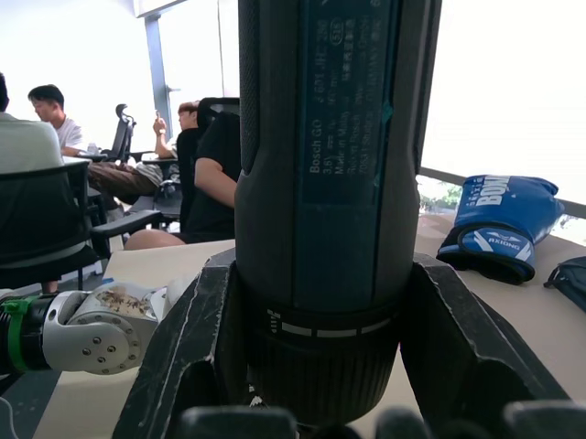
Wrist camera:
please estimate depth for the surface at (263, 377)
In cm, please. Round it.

8 centimeters, roughly.

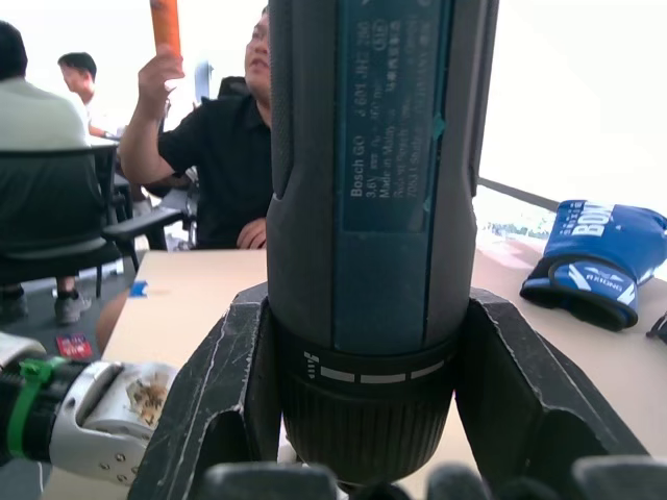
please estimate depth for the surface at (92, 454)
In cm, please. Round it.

22 centimeters, roughly.

